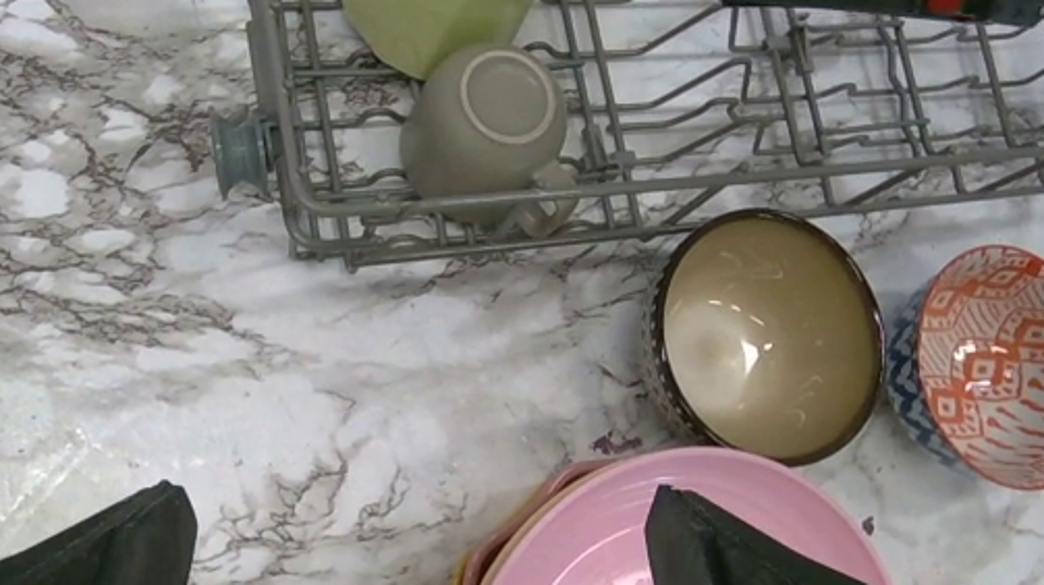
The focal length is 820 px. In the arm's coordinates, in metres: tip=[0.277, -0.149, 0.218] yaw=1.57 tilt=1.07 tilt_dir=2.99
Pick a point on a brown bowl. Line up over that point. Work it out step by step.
Brown bowl: at (764, 318)
Going straight down, the gripper lands at: (314, 534)
Gap right in the image ≈ 0.211 m
Gap up in the image ≈ 0.103 m
Image right, in the arm's axes = (cos(yaw), sin(yaw)) = (cos(1.57), sin(1.57)) = (0.001, 1.000)
Image up, in the arm's axes = (-sin(yaw), cos(yaw)) = (-1.000, 0.001)
Move = gap right × image right + gap up × image up = 0.211 × (0.001, 1.000) + 0.103 × (-1.000, 0.001) = (-0.103, 0.211) m
Target = tip + move = (0.277, -0.149) + (-0.103, 0.211) = (0.174, 0.062) m
Distance to move = √((-0.103)² + 0.211²) = 0.235 m
Already lined up (within 0.02 m)? 0.235 ≥ 0.02, so no
